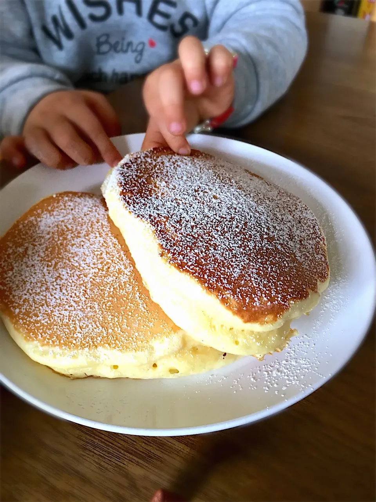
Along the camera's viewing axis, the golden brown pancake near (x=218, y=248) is 24.7 cm out.
